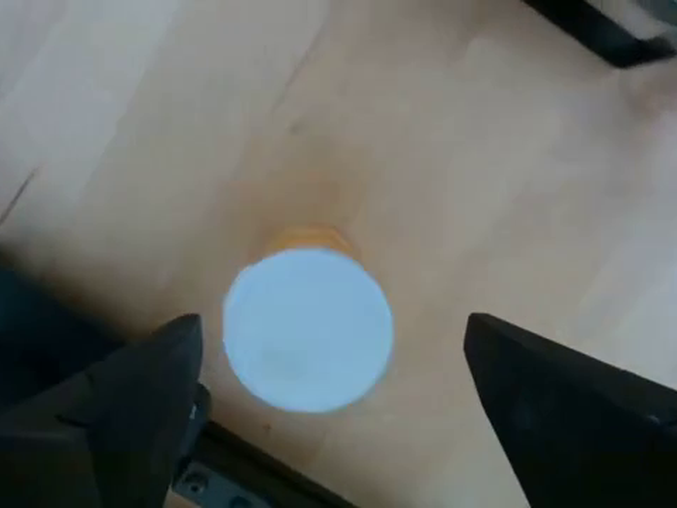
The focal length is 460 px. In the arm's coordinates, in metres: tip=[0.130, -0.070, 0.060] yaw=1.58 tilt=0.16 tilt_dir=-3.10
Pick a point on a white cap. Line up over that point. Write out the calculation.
White cap: at (308, 332)
Spot straight below the gripper: (329, 327)
Error right in the image ~ -0.005 m
Error up in the image ~ -0.002 m
Image right, in the arm's axes = (cos(yaw), sin(yaw)) = (cos(1.58), sin(1.58)) = (-0.009, 1.000)
Image up, in the arm's axes = (-sin(yaw), cos(yaw)) = (-1.000, -0.009)
Move = error right * image right + error up * image up = -0.005 * (-0.009, 1.000) + (-0.002) * (-1.000, -0.009) = (0.002, -0.005) m
New position = tip + move = (0.130, -0.070) + (0.002, -0.005) = (0.132, -0.075) m
Length of the move = sqrt(0.002**2 + (-0.005)**2) = 0.005 m
Lined up before the move (within 0.02 m)? 0.005 < 0.02, so yes
